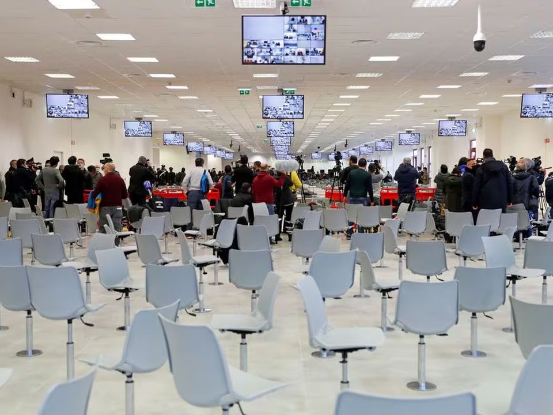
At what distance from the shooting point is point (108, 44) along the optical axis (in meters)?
10.7

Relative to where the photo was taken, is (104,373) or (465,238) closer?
(104,373)

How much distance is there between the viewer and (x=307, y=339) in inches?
233

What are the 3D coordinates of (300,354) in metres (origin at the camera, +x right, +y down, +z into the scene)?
(0.20, 1.21, 5.45)

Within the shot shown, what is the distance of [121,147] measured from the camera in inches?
1009

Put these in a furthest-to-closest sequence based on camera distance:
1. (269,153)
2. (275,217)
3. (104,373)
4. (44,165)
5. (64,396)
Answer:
(269,153)
(44,165)
(275,217)
(104,373)
(64,396)

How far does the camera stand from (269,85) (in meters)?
15.6

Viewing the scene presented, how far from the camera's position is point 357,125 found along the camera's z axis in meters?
28.3

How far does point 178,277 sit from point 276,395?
4.10 ft

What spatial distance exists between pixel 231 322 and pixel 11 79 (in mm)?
12325

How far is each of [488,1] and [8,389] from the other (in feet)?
22.5

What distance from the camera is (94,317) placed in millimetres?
6848

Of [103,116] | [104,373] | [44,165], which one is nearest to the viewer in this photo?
[104,373]

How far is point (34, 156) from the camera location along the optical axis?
57.1ft

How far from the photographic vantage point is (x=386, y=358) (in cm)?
531

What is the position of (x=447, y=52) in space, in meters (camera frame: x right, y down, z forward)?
(3.01, -2.73, 11.55)

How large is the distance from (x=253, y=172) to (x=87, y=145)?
400 inches

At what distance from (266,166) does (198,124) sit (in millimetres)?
15210

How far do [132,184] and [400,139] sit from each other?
18036 millimetres

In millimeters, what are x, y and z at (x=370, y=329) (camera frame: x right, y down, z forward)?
(606, 788, 4254)

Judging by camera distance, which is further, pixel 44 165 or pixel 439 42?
pixel 44 165

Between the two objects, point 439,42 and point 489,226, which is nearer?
point 489,226

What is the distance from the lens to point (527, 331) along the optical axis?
3.73m
